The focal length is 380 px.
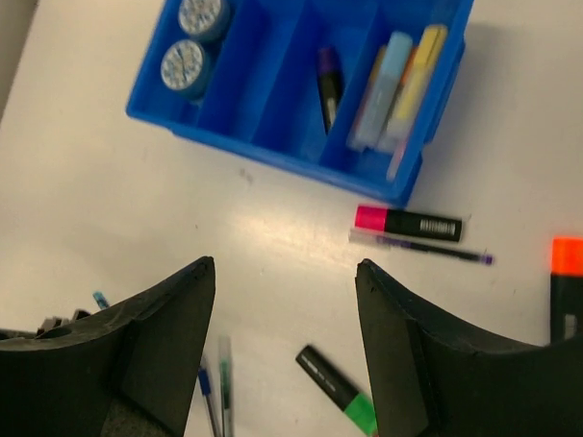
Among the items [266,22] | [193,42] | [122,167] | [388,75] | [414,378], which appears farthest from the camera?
[122,167]

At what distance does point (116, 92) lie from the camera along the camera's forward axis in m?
0.590

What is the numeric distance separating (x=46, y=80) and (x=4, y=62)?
143 millimetres

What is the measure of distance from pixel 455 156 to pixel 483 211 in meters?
0.063

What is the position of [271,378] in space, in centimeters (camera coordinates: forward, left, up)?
(42.9, 2.2, -18.3)

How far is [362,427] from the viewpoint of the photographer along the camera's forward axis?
0.371 m

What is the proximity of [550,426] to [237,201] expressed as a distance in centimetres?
45.2

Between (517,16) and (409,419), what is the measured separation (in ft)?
1.435

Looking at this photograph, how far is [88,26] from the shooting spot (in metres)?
0.638

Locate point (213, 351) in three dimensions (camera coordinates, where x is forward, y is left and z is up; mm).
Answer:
(463, 96, -162)

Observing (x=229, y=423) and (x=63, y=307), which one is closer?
(x=229, y=423)

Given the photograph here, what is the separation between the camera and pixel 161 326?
0.093 meters

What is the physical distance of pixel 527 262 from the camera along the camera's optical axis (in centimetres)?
34.4

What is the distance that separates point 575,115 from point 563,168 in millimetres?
51

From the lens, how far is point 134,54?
1.921ft

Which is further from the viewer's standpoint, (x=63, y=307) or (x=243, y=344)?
(x=63, y=307)

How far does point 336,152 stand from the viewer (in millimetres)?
395

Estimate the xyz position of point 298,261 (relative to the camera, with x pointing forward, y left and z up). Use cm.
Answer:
(43.5, -0.8, -5.0)

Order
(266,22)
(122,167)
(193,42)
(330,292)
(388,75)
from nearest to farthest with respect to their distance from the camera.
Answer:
(388,75), (330,292), (193,42), (266,22), (122,167)

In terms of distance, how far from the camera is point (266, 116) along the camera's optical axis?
0.412 m

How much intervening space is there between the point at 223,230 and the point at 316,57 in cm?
24.2

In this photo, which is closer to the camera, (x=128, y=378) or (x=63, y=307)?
(x=128, y=378)

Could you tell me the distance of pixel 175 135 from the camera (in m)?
0.531
